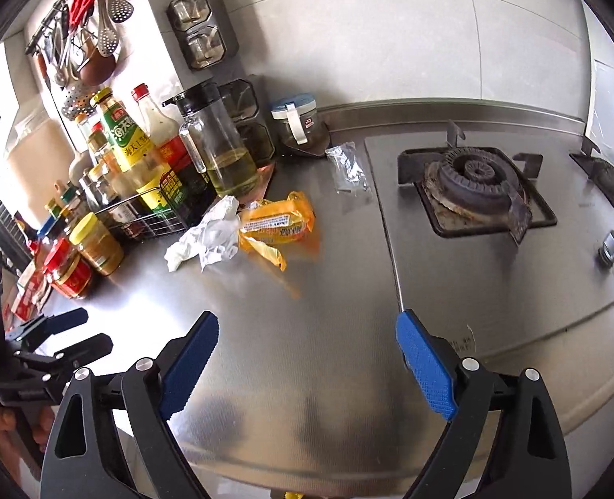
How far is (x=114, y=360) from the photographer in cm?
22.9

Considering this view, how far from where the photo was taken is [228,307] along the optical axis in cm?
25.0

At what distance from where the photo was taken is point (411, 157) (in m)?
0.264

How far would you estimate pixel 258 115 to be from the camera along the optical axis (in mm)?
404

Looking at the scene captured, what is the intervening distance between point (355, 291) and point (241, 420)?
0.157 m

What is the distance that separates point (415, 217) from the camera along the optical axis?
0.845 feet

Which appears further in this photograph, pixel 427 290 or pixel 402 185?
pixel 402 185

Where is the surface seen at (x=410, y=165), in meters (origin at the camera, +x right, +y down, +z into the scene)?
(0.127, -0.103, 0.273)

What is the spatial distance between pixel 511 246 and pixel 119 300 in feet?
1.748

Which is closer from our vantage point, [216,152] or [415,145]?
[216,152]

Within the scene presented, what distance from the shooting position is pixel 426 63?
0.362m

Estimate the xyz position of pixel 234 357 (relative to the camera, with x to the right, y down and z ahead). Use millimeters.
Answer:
(-68, 102, 209)

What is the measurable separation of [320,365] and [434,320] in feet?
0.331

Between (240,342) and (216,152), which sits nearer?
(240,342)

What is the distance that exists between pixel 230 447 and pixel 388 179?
35.6 cm

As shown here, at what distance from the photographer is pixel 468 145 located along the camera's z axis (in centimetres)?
33.9

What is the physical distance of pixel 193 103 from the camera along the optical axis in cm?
26.9

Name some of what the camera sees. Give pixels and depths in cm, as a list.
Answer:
- crumpled tissue [204,238]: 27.9 cm
- orange wrapper [278,225]: 27.2 cm
